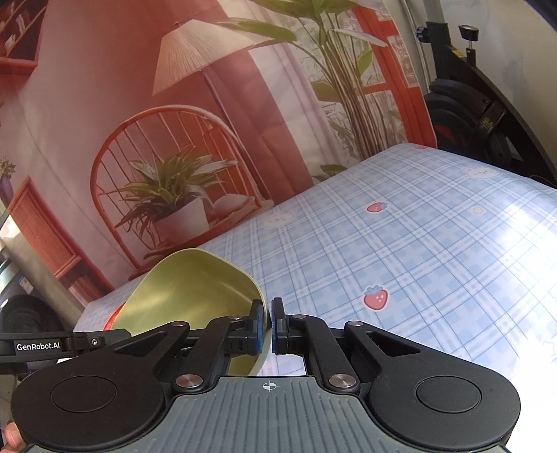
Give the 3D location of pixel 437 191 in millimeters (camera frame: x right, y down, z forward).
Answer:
(241, -73, 306)

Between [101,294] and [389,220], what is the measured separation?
0.812 m

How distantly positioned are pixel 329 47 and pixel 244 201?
43.2 centimetres

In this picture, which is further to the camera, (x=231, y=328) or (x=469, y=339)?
(x=469, y=339)

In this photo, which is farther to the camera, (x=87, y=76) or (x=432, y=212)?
(x=87, y=76)

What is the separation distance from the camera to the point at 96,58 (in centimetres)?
38.7

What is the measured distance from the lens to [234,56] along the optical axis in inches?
17.86

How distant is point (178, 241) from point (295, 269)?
42.3 cm

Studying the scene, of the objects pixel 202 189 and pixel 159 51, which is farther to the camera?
pixel 202 189

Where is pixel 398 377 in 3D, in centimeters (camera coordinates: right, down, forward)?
(3.3, 3.4, 5.3)

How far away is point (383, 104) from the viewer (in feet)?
1.736

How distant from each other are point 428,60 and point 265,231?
0.715m

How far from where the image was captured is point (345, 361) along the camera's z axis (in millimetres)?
64

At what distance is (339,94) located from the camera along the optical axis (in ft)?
1.711

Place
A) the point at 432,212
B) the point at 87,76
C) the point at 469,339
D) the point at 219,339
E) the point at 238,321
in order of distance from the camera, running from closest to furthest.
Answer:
the point at 219,339 → the point at 238,321 → the point at 469,339 → the point at 432,212 → the point at 87,76

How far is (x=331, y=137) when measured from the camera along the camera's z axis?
1.893ft

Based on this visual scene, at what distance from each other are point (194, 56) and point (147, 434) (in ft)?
2.001

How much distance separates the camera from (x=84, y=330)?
0.490m

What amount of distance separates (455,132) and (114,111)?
925mm

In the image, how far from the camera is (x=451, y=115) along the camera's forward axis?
55.1 centimetres

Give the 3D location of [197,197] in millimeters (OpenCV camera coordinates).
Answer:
(-168, -110, 609)

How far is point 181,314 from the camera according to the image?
19.8cm

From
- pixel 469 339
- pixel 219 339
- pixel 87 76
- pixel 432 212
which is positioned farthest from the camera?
pixel 87 76
